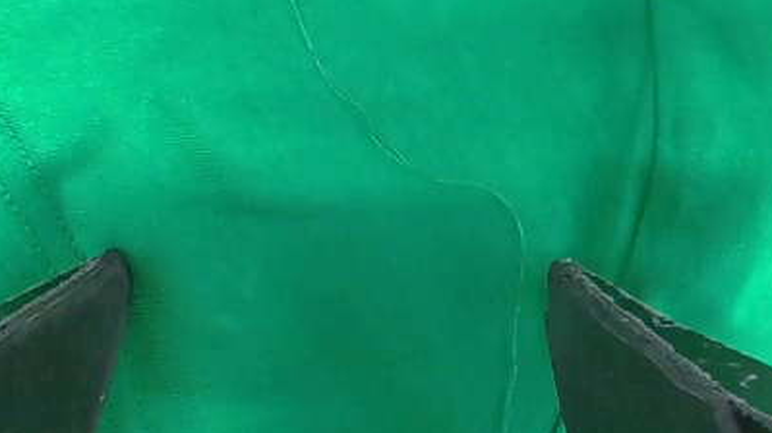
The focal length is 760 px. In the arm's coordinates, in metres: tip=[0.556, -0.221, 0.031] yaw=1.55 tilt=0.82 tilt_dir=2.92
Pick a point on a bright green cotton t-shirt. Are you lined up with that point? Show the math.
Bright green cotton t-shirt: pixel (540, 4)
Going straight down, the gripper lands at: (322, 261)
Error right in the picture ~ 0.045 m
Error up in the picture ~ 0.055 m
Picture right, in the arm's axes = (cos(yaw), sin(yaw)) = (cos(1.55), sin(1.55)) = (0.021, 1.000)
Picture up, in the arm's axes = (-sin(yaw), cos(yaw)) = (-1.000, 0.021)
Move = error right * picture right + error up * picture up = 0.045 * (0.021, 1.000) + 0.055 * (-1.000, 0.021) = (-0.054, 0.046) m
New position = tip + move = (0.556, -0.221) + (-0.054, 0.046) = (0.502, -0.175) m
Length of the move = sqrt((-0.054)**2 + 0.046**2) = 0.071 m
Lined up (within 0.02 m)? 0.071 >= 0.02, so no
